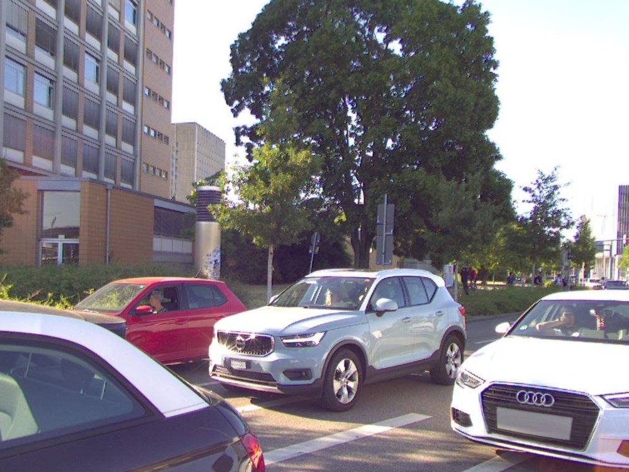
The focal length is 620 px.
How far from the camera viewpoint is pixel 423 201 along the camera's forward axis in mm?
38818

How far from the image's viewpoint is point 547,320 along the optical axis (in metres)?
7.20

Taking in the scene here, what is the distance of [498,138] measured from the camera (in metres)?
36.4

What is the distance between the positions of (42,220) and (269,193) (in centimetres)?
1622

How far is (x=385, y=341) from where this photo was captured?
7.83m

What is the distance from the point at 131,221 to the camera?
97.9 ft

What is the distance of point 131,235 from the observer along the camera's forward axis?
29.8 m

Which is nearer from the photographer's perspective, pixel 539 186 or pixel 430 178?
pixel 430 178

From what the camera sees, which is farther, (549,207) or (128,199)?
(549,207)

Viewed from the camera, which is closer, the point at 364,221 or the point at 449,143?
the point at 449,143

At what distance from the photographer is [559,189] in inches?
1371

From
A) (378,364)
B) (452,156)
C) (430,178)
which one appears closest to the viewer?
(378,364)

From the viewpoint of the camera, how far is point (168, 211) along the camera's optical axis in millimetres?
34380

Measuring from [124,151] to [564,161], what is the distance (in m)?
36.3

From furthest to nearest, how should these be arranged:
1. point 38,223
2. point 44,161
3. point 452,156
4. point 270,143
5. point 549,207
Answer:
point 44,161 → point 452,156 → point 549,207 → point 38,223 → point 270,143

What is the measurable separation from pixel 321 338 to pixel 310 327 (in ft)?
0.60

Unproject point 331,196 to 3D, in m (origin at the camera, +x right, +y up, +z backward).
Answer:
(0.88, 2.13, -36.23)

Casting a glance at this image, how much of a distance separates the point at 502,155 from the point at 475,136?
9.97ft

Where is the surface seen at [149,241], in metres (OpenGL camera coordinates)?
(-8.61, -0.25, -31.75)

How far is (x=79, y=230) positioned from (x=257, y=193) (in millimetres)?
13881

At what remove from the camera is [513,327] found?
6.72 metres

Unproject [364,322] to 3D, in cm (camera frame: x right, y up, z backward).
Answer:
(58, -100, -756)

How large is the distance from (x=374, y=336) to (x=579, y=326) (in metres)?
2.15
